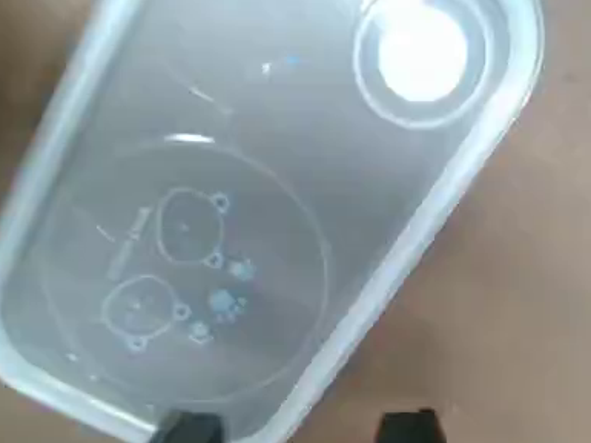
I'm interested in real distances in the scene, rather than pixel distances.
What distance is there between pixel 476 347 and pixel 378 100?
0.090m

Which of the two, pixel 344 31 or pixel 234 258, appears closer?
pixel 344 31

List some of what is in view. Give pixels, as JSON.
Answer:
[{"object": "clear lid", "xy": [244, 166]}]

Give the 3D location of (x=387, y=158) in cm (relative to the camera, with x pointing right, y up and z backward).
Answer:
(2.8, 1.9, -17.8)

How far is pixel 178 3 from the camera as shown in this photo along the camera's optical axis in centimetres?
16.5

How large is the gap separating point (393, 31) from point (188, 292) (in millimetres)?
101

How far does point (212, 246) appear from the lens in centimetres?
18.8

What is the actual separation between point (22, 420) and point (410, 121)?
6.51 inches

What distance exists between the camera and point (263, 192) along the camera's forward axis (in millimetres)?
182

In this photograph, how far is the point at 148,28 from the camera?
0.168m

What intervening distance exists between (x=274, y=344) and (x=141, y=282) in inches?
1.85

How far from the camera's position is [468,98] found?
0.171 metres

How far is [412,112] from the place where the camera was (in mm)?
173

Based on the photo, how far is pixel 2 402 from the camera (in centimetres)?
20.7

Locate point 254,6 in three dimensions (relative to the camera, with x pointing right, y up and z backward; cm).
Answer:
(-1.1, 5.8, -16.5)

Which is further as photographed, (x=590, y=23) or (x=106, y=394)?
(x=106, y=394)

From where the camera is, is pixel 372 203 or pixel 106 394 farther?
pixel 106 394

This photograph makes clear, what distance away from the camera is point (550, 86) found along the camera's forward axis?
17.1cm
